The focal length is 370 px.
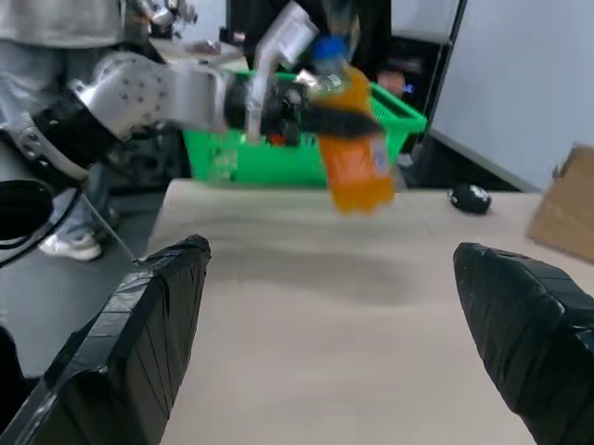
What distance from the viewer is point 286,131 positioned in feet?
1.127

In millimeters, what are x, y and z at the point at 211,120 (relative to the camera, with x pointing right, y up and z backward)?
(-79, 98, -353)

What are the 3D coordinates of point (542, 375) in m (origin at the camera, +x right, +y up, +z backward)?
(0.045, -0.028, -0.066)

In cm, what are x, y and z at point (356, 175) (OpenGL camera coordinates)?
(6.0, 4.5, -34.9)

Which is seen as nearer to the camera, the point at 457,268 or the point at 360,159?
the point at 457,268

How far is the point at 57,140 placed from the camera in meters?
0.313

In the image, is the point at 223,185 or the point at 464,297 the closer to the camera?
the point at 464,297

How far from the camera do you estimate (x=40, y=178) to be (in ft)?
1.038

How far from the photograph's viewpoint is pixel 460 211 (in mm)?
577

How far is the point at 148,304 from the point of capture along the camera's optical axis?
6.5 cm

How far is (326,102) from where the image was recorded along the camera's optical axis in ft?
1.088

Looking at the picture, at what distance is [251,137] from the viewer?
0.348 m

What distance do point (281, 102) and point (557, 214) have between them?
40.0 cm

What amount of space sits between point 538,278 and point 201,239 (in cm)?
8.0

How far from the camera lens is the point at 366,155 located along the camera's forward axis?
0.343m

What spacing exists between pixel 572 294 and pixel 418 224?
47.7 centimetres

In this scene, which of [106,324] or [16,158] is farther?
[16,158]

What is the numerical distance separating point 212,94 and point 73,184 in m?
0.153

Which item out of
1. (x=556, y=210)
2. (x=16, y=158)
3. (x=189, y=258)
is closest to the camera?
(x=189, y=258)

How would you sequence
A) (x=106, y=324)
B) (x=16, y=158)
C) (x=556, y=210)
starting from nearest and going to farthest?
(x=106, y=324)
(x=16, y=158)
(x=556, y=210)

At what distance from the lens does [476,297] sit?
91 mm

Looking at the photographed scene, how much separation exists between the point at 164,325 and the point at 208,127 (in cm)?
31.4

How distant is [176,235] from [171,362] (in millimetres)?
387
